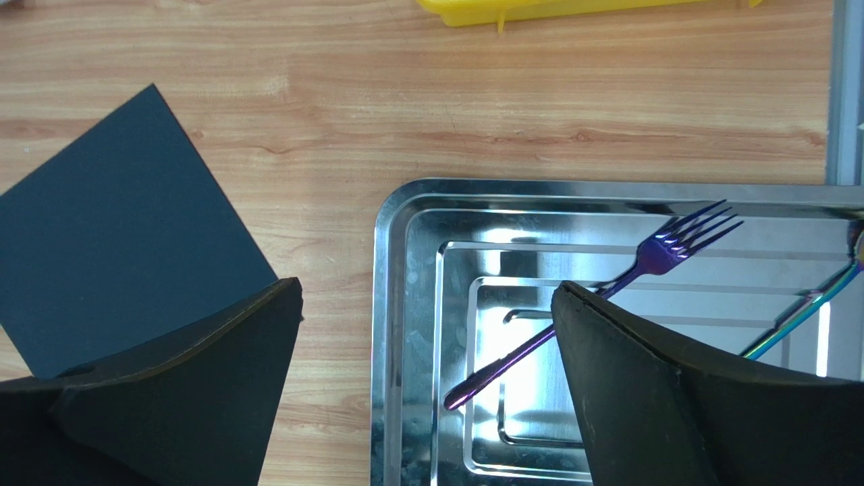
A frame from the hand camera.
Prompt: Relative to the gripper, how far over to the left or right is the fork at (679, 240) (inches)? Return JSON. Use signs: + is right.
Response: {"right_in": 6.3}

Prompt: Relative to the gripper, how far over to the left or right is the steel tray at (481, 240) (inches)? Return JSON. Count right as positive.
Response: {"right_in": 1.4}

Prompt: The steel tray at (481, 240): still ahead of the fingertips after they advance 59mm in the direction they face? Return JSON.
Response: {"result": true}

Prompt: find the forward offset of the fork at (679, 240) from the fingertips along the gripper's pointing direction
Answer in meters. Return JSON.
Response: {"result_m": 0.093}

